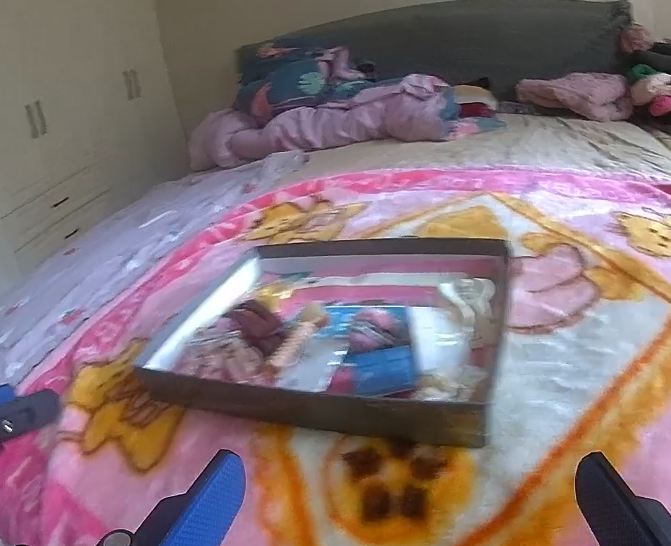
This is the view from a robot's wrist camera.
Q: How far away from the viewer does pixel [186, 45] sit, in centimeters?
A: 254.1 cm
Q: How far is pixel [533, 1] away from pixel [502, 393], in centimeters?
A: 210.9 cm
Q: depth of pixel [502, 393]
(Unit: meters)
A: 0.258 m
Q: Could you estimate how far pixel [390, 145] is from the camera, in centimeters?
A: 127.6 cm
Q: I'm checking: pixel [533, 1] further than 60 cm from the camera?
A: yes
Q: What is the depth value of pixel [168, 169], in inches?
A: 111.2 in
